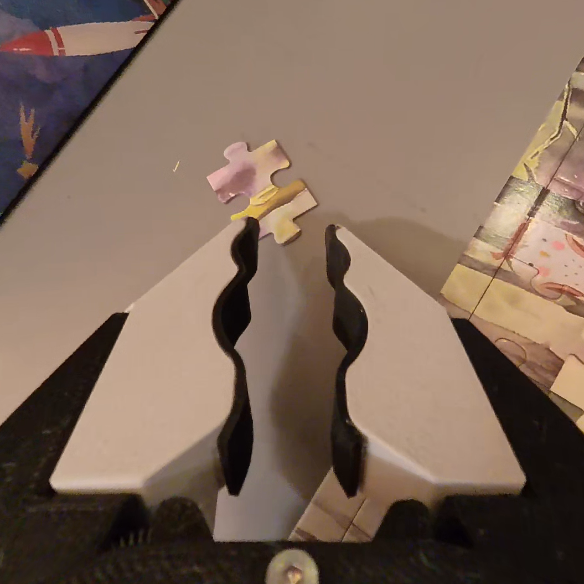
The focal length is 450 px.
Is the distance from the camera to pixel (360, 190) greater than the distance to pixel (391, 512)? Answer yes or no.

yes

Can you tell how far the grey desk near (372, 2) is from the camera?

18.8 centimetres

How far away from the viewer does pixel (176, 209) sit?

17.5 centimetres

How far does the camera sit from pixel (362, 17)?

18.7 centimetres

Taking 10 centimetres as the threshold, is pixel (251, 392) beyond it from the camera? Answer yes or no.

yes

